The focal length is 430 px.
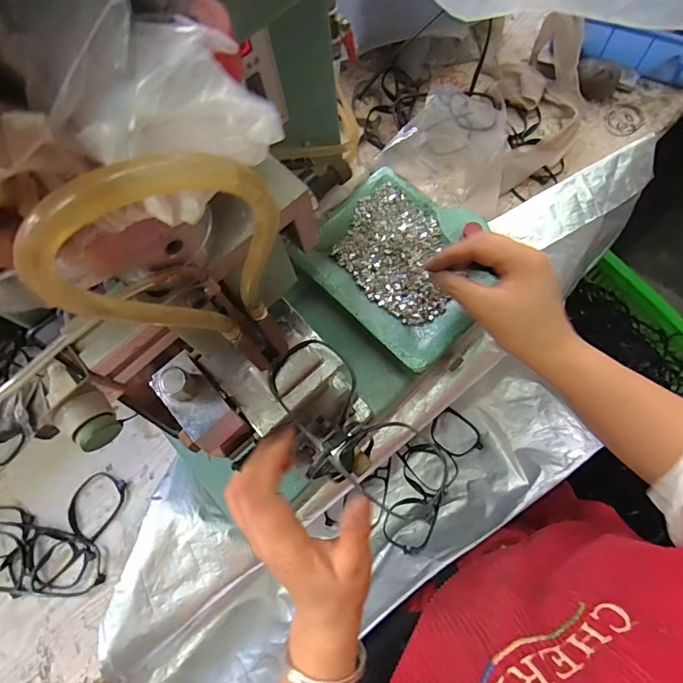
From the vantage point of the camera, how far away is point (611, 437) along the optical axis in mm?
348

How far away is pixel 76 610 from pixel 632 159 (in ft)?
2.453

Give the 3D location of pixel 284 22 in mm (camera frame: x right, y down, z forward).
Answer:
(-36, -200, 273)

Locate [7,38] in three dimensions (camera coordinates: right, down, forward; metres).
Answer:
(-0.081, -0.074, 0.106)

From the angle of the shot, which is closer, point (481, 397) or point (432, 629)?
point (432, 629)

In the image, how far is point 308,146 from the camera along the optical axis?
37.9 centimetres

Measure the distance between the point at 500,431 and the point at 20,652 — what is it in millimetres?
542

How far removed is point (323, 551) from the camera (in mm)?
281

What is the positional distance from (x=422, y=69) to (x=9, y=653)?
812 millimetres

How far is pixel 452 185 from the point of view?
53.5 cm

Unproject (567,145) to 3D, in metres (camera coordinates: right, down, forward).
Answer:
(0.275, -0.239, 0.525)

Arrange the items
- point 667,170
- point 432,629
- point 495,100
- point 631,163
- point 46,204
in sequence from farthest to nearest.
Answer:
point 667,170 → point 495,100 → point 631,163 → point 432,629 → point 46,204

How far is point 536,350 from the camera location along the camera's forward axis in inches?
13.12

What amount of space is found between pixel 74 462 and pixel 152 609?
17.1 centimetres

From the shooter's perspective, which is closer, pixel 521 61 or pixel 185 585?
pixel 185 585

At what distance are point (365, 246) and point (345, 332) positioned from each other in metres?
0.091

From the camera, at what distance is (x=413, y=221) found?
44.6cm

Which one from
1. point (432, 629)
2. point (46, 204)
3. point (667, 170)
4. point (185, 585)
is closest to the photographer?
point (46, 204)

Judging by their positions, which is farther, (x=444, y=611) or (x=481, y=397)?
(x=481, y=397)

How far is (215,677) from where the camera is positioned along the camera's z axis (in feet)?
1.440

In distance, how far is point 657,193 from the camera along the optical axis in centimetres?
130.5

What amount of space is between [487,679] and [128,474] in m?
0.377

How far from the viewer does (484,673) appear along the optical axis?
0.244m
